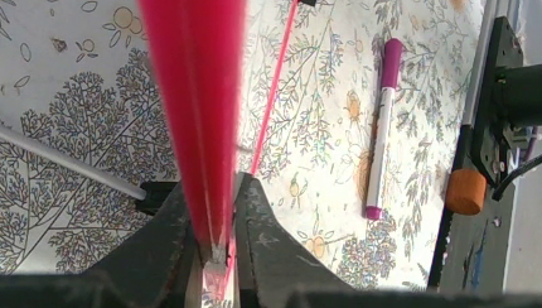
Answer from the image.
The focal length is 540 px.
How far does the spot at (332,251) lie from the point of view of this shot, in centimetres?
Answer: Around 35.6 centimetres.
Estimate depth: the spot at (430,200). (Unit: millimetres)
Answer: 465 millimetres or so.
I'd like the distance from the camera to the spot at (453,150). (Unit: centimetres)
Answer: About 50.9 centimetres from the camera.
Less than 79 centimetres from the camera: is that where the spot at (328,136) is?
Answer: Yes.
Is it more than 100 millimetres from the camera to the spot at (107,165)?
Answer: Yes.
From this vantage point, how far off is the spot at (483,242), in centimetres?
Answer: Around 53.0 centimetres.
